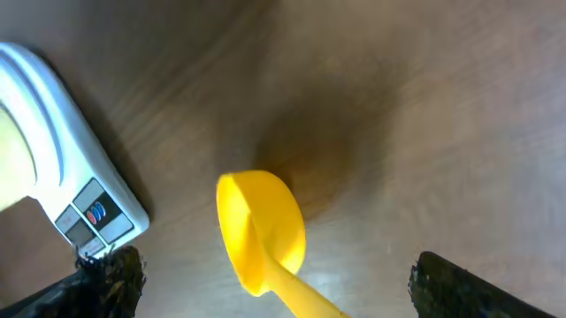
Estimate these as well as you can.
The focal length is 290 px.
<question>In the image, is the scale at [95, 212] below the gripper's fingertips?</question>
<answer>No.</answer>
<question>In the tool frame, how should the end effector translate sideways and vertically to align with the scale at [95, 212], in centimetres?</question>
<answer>The alignment correction needed for the scale at [95, 212] in the gripper's own frame is 17.5 cm to the left and 8.6 cm down.</answer>
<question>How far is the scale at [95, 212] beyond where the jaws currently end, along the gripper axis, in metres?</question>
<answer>It's 0.149 m.</answer>
